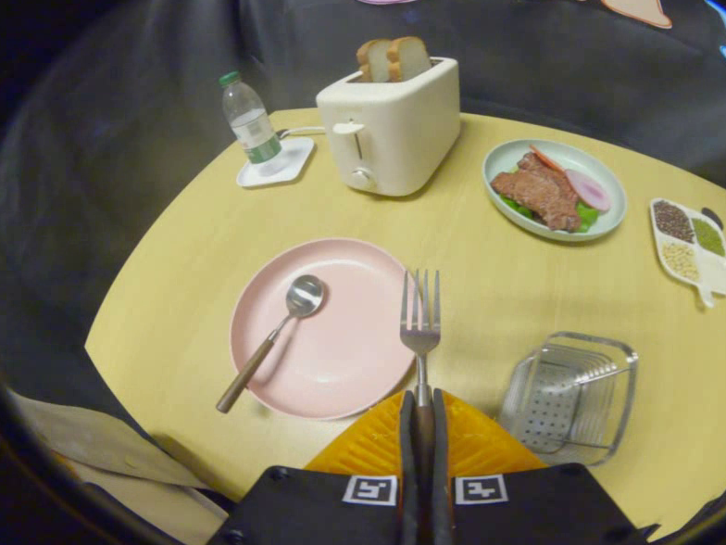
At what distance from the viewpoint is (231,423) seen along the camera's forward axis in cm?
29.3

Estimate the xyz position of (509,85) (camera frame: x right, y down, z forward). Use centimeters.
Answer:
(28.5, -46.9, 47.6)

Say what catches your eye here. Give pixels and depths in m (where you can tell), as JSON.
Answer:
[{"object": "round pink plate", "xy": [348, 364], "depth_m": 0.289}, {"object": "white coaster", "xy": [277, 163], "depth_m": 0.503}, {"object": "round pale wooden table", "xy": [200, 226], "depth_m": 0.497}, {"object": "perforated metal floor", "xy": [569, 392], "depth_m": 0.210}, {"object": "brown handle", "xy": [273, 336], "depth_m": 0.301}, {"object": "silver metal fork", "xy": [421, 323]}]

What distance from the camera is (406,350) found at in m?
0.272

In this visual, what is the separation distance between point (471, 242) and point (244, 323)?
0.286 metres

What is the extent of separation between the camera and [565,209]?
0.890 feet

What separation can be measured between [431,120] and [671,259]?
370 mm

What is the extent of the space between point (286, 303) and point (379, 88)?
292mm

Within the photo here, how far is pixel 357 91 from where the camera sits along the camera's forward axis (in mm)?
283

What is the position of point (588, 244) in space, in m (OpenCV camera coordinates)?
(0.269, -0.041, 0.291)

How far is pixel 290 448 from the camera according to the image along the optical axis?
0.861 feet

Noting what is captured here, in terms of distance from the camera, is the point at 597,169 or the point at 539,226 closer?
the point at 539,226

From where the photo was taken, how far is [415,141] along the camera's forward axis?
0.325 metres

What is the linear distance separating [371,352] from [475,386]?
0.351ft

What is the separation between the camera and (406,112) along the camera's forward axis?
0.284 meters

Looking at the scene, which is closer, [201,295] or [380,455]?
[380,455]

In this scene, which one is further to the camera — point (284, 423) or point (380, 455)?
point (284, 423)

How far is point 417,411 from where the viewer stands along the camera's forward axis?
114 millimetres
